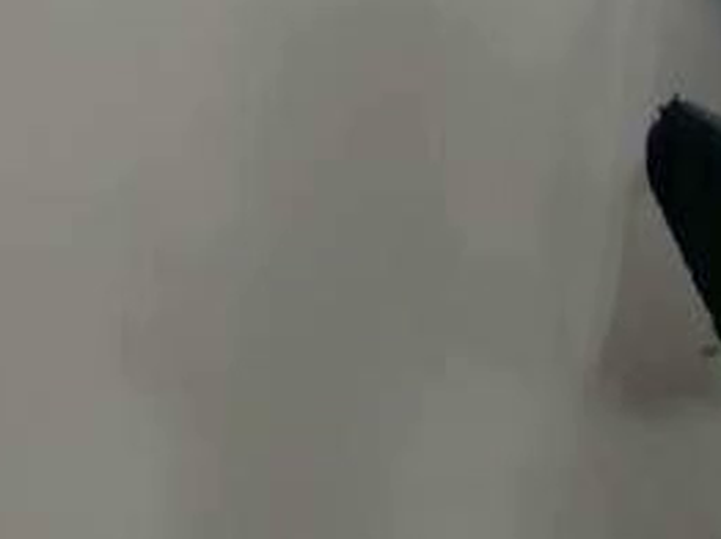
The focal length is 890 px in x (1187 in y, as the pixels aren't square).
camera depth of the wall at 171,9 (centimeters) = 44.1
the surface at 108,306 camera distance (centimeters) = 50.2
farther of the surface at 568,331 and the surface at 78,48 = surface at 568,331
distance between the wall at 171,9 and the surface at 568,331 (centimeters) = 25.8
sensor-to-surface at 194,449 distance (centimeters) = 54.3
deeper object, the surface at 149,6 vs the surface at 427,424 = surface at 427,424
